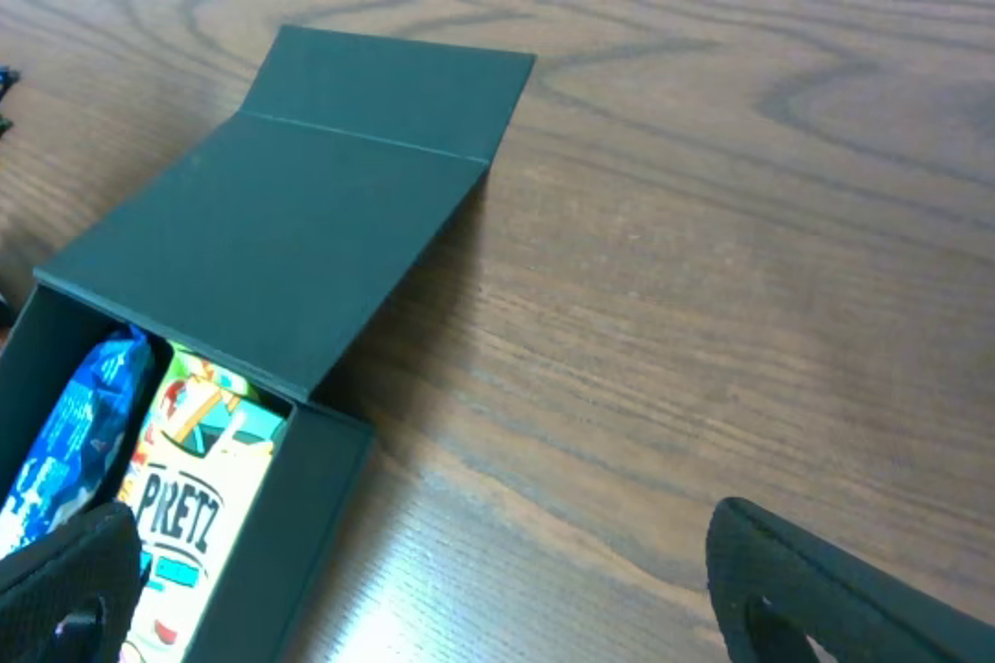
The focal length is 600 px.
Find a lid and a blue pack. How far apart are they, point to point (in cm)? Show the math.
Lid: pixel (249, 258), depth: about 32.1 cm
Blue pack: pixel (78, 441), depth: about 34.6 cm
Gap in the image plane: about 14.9 cm
Depth gap = 34.6 - 32.1 = 2.5 cm
Total distance = sqrt(gap in the image plane^2 + depth gap^2) = sqrt(14.9^2 + 2.5^2) = 15.1 cm
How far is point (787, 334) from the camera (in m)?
0.275
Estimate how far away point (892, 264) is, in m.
0.269
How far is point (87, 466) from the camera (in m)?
0.350
